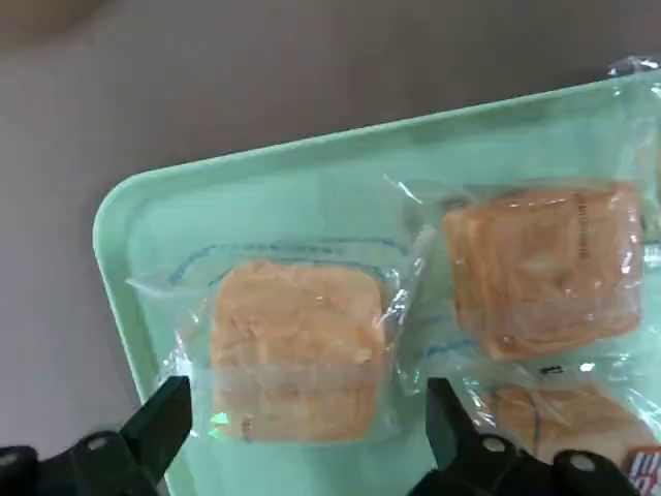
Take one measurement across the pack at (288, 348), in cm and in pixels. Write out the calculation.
Actual size: about 9.6 cm
Endpoints: (280, 241), (295, 441)
Size in the image = sqrt((295 - 280)^2 + (441 - 241)^2) = 201 px
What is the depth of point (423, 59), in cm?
19.7
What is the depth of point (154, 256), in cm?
20.7
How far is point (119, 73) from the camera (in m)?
0.194
